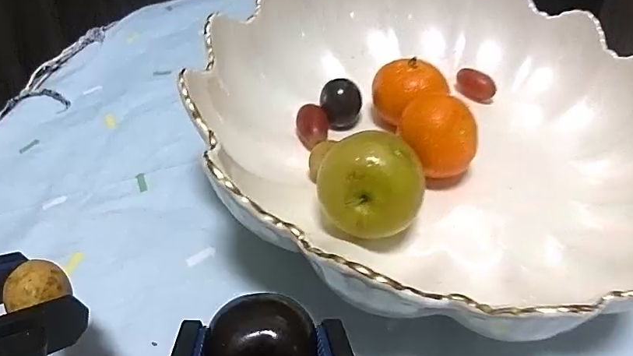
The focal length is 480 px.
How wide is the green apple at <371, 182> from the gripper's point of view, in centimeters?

4.6 centimeters

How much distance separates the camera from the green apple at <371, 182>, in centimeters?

19.3 centimeters

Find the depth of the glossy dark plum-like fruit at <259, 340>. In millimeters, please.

107 millimeters

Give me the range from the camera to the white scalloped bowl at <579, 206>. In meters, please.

0.219 meters

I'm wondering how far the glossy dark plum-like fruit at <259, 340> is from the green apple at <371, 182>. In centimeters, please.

10.5 centimeters

